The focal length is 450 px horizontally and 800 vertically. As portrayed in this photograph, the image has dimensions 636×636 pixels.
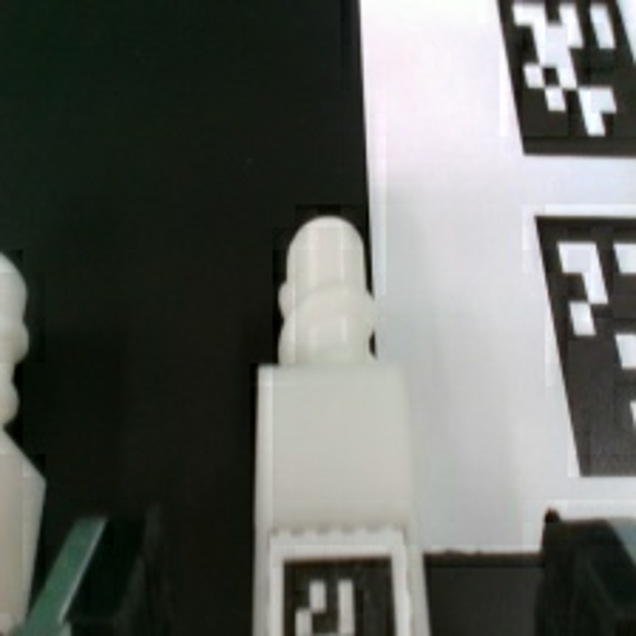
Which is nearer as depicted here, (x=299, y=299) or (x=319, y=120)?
(x=299, y=299)

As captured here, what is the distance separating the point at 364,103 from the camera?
0.156 metres

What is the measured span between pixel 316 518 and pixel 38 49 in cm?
14.4

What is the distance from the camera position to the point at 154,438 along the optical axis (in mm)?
119

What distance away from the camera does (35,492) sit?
110 millimetres

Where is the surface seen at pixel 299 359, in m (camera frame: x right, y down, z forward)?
(-0.005, 0.006, 0.103)

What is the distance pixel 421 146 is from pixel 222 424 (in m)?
0.083

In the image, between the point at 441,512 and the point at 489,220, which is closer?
the point at 441,512

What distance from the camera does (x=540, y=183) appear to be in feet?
0.485

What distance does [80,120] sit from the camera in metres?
0.150

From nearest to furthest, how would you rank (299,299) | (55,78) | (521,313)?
(299,299), (521,313), (55,78)

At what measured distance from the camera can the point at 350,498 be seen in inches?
3.35

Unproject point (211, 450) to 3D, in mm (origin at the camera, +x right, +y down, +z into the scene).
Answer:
(-29, 20, 118)

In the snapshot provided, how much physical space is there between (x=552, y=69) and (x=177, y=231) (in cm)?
13.5

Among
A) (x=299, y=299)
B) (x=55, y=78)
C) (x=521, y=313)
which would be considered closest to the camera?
(x=299, y=299)

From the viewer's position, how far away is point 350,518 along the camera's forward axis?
8.4 cm

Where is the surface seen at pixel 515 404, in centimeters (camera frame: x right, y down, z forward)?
(5.3, 1.4, 12.5)

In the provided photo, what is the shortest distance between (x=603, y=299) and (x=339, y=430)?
0.311 ft

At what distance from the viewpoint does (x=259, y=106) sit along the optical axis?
15.4 cm

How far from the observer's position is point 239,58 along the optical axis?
160mm

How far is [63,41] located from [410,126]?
12.4cm

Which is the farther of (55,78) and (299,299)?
(55,78)
